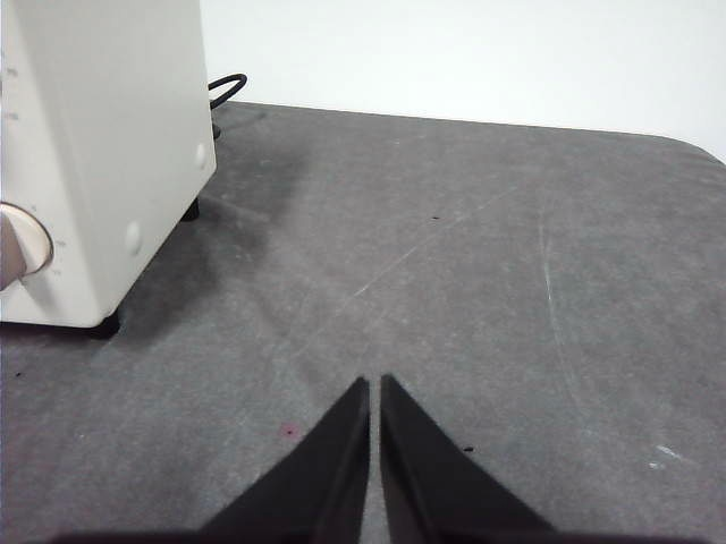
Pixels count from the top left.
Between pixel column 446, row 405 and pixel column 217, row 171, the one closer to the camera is pixel column 446, row 405.
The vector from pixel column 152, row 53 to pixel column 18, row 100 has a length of eleven centimetres.
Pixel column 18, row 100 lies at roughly twenty centimetres from the camera.
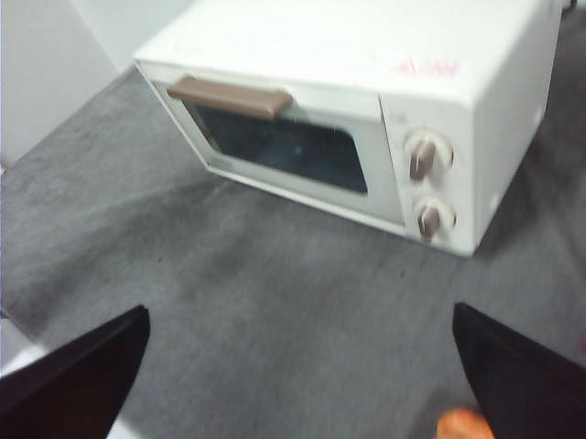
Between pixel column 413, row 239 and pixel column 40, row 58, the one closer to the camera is pixel column 413, row 239.
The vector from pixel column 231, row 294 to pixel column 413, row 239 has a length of twenty-one centimetres.
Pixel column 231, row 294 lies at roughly forty-six centimetres from the camera.
